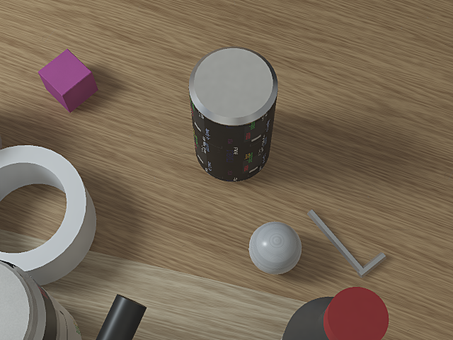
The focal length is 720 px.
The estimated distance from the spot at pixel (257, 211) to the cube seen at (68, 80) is 0.201 m.
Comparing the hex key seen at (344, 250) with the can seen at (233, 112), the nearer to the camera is the can.
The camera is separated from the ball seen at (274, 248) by 0.561 m.
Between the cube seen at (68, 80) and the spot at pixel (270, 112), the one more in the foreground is the spot at pixel (270, 112).
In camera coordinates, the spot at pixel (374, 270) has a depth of 0.597 m.
